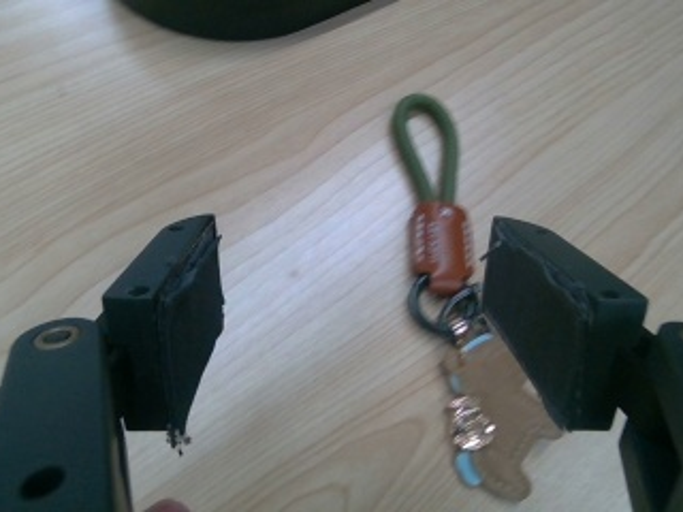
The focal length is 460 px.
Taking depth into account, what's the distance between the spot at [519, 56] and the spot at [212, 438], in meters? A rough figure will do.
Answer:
Best guess: 0.25 meters.
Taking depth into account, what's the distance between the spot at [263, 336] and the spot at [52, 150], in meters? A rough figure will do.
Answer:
Best guess: 0.12 meters.
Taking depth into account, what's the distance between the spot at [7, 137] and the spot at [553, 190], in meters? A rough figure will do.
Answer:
Best guess: 0.25 meters.
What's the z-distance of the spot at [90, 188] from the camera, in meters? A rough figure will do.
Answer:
I'd estimate 0.19 meters.
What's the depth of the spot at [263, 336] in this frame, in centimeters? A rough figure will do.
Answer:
The spot at [263, 336] sits about 18 centimeters away.
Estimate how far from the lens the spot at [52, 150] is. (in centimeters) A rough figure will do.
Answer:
About 20 centimeters from the camera.
